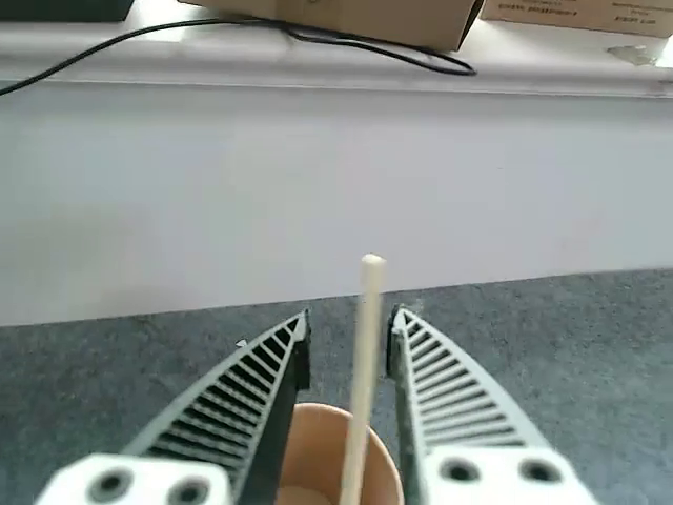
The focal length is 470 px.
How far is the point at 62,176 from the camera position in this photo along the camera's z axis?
373 mm

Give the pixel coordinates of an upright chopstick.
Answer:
(363, 367)

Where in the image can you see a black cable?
(422, 61)

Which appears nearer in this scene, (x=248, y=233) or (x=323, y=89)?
(x=323, y=89)

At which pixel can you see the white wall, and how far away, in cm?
[315, 180], 42.3 cm

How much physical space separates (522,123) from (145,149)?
326mm

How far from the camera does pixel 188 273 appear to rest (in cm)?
46.3

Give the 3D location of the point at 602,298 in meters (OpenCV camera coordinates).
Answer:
(0.341, 0.061, 0.607)

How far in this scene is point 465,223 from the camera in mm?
502

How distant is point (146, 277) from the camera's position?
0.45 m

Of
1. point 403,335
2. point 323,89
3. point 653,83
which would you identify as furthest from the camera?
point 653,83

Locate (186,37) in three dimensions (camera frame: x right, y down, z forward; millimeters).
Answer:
(-100, -143, 322)

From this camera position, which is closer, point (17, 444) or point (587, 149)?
point (17, 444)

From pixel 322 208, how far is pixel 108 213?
18.4 cm

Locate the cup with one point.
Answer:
(315, 451)

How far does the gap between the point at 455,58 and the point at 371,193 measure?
13.7 centimetres

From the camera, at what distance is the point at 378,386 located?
458 mm

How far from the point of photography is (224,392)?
3.89 inches

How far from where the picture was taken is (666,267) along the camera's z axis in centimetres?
65.2

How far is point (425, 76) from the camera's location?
1.174 feet

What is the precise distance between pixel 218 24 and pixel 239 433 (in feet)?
1.05
